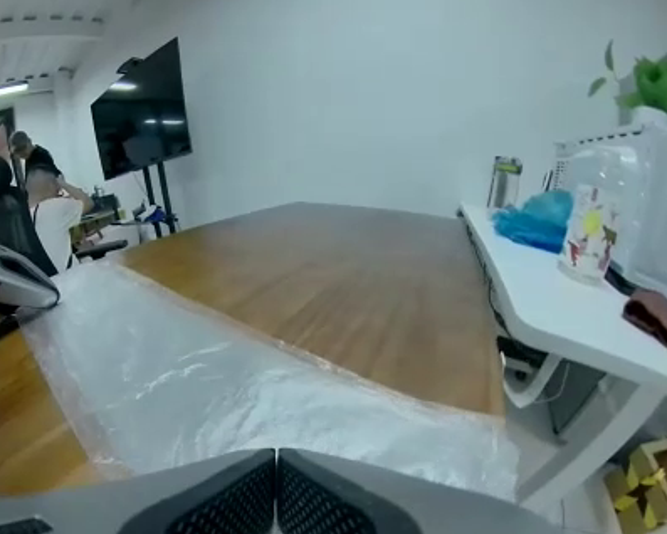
which one closer to camera, the point at (399,115) or the point at (244,175)?

The point at (399,115).

How far is the point at (209,133) from me, looking through this camera, in m?

1.56 meters.

How big is the depth gap between the point at (397,165) and the point at (123,366), in m?

1.10 meters.

distance camera the point at (214,120)
[m]

1.51 meters.

What distance separates the point at (274,185) from the camera, in m?

1.51 meters.

how far between the point at (397,165) and the point at (399,115)
[m]

0.23 meters.

